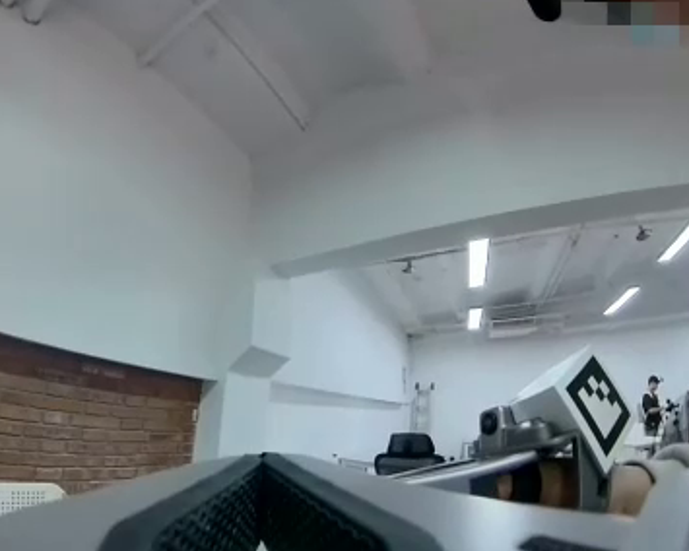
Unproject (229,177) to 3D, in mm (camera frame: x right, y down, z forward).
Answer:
(-770, -712, 1921)

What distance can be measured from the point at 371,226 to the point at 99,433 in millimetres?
1689

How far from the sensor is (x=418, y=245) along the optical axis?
64.63 inches

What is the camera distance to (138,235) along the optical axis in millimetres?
1146

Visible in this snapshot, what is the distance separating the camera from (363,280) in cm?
442.9

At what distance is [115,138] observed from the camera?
1.093 meters

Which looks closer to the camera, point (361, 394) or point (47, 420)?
point (47, 420)

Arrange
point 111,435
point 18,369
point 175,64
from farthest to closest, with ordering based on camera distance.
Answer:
point 175,64 → point 111,435 → point 18,369

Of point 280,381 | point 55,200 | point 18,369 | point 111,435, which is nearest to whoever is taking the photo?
point 18,369

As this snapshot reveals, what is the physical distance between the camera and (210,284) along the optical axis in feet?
5.063

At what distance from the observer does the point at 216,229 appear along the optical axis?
1680 millimetres

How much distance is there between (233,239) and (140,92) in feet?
3.516

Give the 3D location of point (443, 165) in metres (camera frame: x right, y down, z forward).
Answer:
(0.536, -0.579, 1.574)

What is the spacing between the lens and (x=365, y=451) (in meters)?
3.925

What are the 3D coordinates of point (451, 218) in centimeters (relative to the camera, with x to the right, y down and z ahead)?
(51.9, -27.8, 145.6)

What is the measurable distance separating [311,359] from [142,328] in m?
1.713

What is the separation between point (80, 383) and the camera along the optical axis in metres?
0.834

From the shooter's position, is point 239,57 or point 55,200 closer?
point 55,200

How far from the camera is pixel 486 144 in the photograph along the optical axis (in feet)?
4.998

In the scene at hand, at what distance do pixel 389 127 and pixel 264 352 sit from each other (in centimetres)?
157.2

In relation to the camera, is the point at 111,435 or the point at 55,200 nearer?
the point at 55,200

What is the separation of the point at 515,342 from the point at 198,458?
20.532 ft

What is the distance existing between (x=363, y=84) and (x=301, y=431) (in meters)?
2.910
